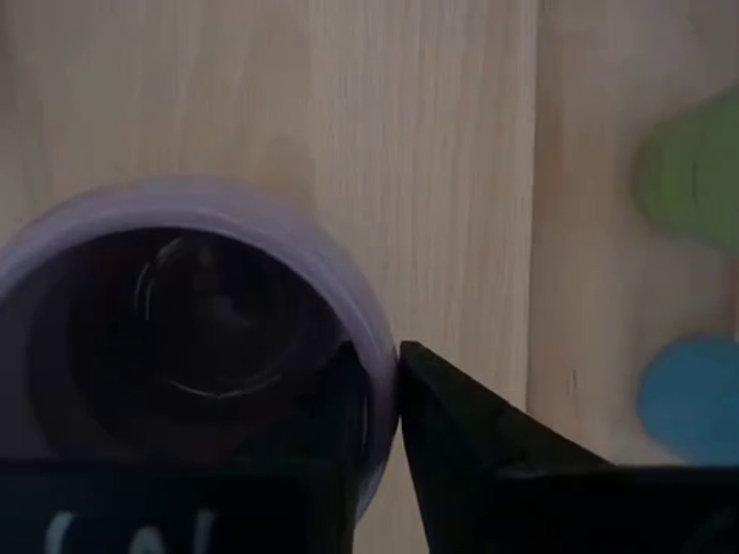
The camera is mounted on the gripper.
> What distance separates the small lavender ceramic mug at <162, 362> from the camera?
Around 139 millimetres.
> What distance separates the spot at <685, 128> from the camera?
Around 252 millimetres.
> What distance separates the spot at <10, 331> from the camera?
Around 96 millimetres.
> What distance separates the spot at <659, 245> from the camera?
Around 285 millimetres.
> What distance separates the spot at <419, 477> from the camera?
Around 89 millimetres.
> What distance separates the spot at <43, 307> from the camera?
Around 107 millimetres.
